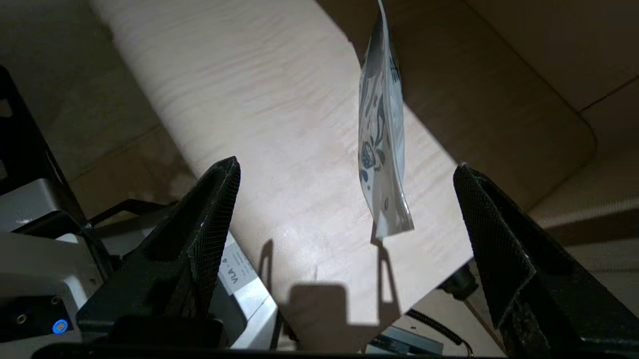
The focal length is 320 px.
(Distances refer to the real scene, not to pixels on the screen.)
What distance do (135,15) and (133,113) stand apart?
90.1cm

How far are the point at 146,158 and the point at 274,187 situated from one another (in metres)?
0.941

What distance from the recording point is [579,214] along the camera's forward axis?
21.3cm

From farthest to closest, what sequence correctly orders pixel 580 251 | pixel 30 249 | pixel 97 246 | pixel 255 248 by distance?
1. pixel 97 246
2. pixel 30 249
3. pixel 255 248
4. pixel 580 251

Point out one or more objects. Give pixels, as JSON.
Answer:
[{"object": "bag", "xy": [382, 145]}]

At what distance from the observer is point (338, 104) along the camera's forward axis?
12.72 inches

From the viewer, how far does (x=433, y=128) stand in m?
0.321

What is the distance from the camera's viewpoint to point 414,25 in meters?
0.358

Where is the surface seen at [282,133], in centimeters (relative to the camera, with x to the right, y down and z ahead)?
(-3.5, -4.3, 31.1)

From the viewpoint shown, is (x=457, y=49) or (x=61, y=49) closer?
(x=457, y=49)

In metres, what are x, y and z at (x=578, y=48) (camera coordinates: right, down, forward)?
(0.244, -0.123, 0.302)

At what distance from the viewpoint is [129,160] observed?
3.504 ft

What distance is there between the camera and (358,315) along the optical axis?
0.266 m

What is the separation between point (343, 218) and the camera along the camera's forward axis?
289mm

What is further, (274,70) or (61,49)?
(61,49)

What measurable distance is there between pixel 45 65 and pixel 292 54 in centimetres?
131.6

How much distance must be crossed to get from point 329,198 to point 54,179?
386mm

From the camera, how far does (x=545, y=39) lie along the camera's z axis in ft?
1.055
